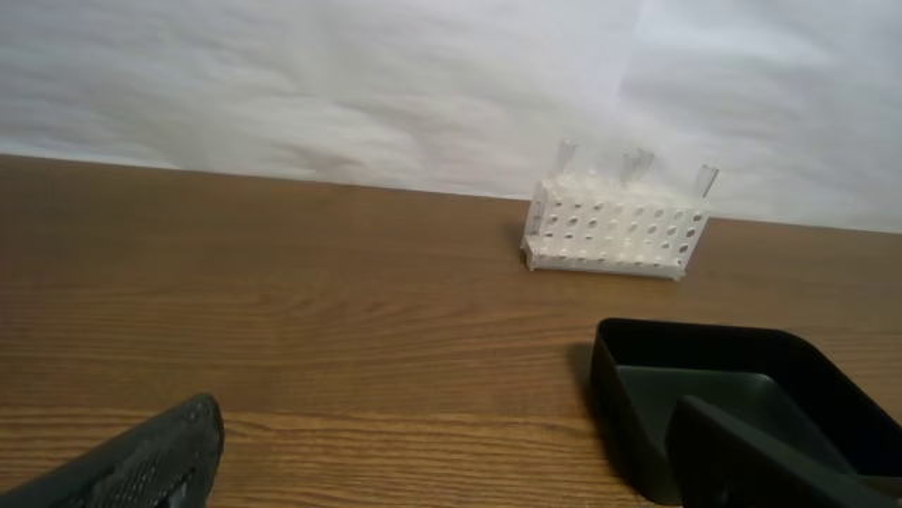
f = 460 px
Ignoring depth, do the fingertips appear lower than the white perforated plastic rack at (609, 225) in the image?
Yes.
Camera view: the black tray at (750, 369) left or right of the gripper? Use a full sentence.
To center on the black tray at (750, 369), the arm must translate right.
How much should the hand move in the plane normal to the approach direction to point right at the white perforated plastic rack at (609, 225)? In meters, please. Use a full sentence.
To line the gripper up with the white perforated plastic rack at (609, 225) in its own frame, it should move 0.163 meters right and 0.108 meters down.
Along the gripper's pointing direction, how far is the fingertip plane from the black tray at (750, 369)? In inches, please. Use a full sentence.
Looking down the gripper's axis, the fingertips are behind the black tray at (750, 369) by 9.3 inches.
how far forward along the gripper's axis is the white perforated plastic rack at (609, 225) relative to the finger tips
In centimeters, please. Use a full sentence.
The along-axis distance from the fingertips to the white perforated plastic rack at (609, 225) works out to 37.3 centimeters.
